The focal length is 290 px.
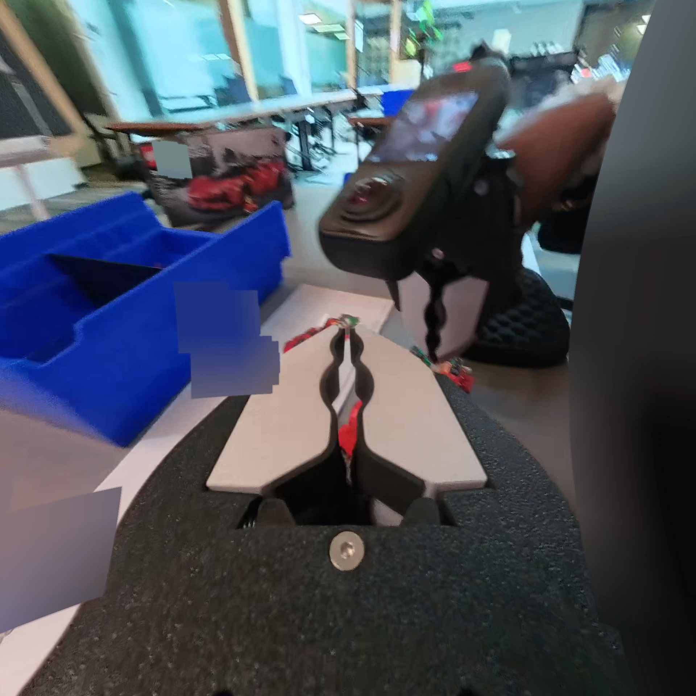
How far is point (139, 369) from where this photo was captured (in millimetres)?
214

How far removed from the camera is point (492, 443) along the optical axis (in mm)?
73

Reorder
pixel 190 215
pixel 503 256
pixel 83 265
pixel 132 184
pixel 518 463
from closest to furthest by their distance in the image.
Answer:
1. pixel 518 463
2. pixel 503 256
3. pixel 83 265
4. pixel 190 215
5. pixel 132 184

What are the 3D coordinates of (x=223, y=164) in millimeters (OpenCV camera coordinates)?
(-241, -354, 564)

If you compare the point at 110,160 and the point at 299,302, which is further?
the point at 110,160

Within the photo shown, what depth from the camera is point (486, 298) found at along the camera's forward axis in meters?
0.183

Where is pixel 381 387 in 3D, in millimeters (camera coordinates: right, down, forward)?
(11, 12, 91)

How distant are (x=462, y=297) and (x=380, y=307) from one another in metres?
0.159

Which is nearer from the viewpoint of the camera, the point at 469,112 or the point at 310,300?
the point at 469,112

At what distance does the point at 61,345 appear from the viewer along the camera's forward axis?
31.4 centimetres

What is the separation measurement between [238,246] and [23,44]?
16.58 inches

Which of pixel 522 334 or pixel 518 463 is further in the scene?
pixel 522 334

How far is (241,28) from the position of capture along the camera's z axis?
3.501 metres

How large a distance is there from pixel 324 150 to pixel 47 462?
16.906 ft

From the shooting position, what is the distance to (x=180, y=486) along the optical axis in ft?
0.211

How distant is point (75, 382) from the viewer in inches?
6.82

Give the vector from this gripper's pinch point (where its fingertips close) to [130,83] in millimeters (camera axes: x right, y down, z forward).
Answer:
(-2959, -3592, 3832)

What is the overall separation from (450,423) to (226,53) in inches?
240.04

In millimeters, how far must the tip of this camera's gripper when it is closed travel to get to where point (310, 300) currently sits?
231

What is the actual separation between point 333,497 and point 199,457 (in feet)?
0.452

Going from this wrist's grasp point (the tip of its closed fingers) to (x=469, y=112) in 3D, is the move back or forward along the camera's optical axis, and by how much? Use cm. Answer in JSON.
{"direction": "back", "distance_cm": 3.0}

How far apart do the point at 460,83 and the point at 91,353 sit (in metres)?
0.239

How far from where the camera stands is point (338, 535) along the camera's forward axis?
0.052m

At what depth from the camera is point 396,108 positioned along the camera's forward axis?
1552mm

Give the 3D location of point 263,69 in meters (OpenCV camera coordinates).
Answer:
(-1.290, -4.245, 4.450)

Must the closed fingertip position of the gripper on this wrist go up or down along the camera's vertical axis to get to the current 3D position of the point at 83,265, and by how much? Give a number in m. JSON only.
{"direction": "up", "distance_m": 0.075}

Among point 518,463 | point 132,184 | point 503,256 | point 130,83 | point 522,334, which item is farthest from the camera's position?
point 130,83
